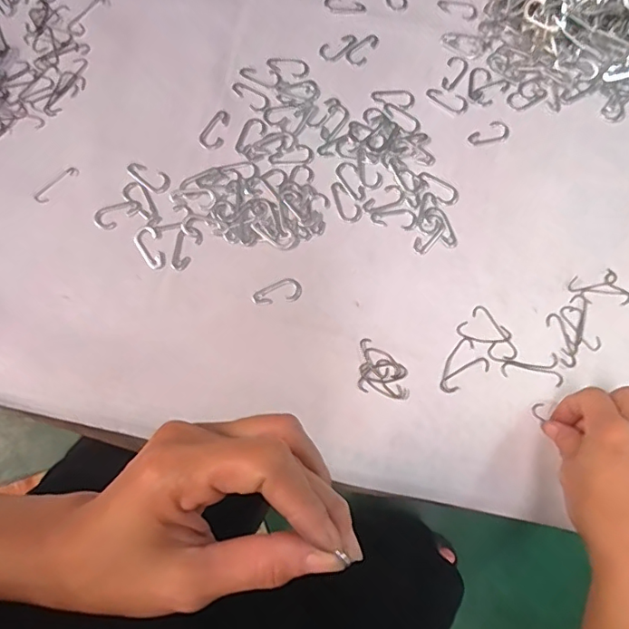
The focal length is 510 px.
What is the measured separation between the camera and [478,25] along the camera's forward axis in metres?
0.45

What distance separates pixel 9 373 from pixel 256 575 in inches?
10.71

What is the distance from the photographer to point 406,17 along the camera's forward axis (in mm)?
459

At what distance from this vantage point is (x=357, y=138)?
42.6cm

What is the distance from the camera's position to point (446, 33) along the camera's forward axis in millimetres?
451

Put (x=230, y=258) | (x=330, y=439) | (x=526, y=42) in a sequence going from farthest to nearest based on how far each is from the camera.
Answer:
(x=526, y=42), (x=230, y=258), (x=330, y=439)

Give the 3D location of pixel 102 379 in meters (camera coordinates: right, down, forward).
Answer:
(-0.155, 0.048, 0.372)

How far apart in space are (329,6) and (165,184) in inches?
8.85

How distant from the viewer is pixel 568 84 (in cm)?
43.9

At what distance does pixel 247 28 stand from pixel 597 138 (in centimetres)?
31.8

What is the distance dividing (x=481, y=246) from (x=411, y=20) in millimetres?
222

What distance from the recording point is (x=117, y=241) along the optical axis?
1.321ft

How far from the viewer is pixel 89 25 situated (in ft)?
1.48

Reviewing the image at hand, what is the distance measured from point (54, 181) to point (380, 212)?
264 millimetres

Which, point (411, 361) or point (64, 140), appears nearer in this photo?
point (411, 361)

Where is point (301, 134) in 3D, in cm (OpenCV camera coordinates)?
(-1.1, -15.1, 42.7)

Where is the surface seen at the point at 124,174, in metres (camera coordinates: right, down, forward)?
(-0.155, -0.114, 0.415)

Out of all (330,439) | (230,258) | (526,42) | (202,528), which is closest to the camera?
(202,528)

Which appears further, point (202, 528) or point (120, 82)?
point (120, 82)

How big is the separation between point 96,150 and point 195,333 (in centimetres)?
17.9

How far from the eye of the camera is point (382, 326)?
38.8cm

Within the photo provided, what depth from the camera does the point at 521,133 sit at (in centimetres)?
42.9
